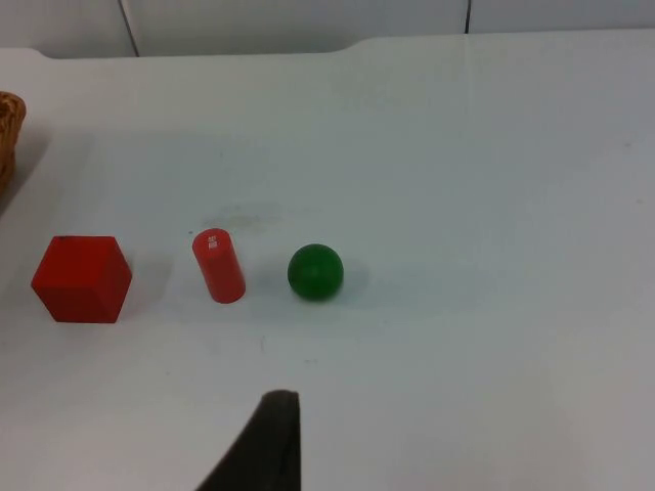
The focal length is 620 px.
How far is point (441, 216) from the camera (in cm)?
53.5
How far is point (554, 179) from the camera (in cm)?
55.5
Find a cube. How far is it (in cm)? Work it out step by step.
Pixel: (82, 278)
Edges: (33, 279), (131, 279)
Size in the image = 131 - 33 = 98 px
Actual size ≈ 7.4 cm
Depth = focal length × actual size / size in the image = 620 × 7.4 / 98 = 46.8 cm
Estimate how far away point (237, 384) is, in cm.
44.2
